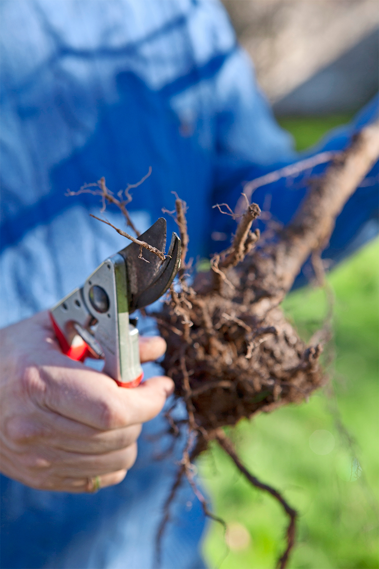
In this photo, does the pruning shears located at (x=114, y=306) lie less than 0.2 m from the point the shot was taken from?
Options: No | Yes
No
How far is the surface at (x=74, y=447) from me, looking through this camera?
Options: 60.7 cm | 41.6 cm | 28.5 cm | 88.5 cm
41.6 cm
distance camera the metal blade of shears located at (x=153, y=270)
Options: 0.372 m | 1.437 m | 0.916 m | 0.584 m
0.372 m
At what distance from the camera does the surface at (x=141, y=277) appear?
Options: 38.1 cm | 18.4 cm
38.1 cm
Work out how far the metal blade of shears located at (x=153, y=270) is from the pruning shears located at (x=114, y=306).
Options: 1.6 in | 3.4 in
1.6 in
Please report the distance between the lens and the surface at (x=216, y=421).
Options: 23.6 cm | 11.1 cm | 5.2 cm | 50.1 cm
50.1 cm
